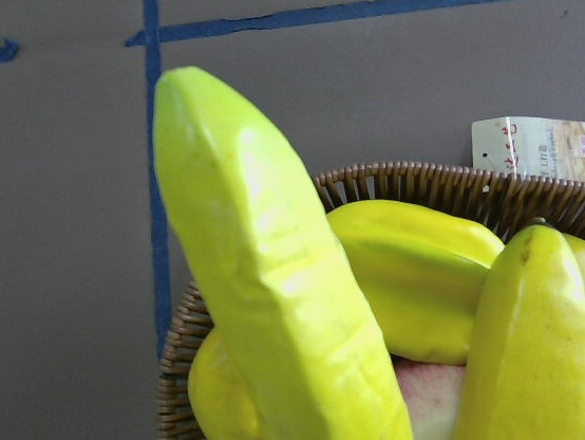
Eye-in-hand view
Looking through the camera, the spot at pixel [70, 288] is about 29.1 centimeters away.
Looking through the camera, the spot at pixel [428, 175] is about 23.3 centimeters away.
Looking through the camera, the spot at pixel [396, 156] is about 28.0 centimeters away.
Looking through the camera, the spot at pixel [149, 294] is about 28.6 centimeters away.
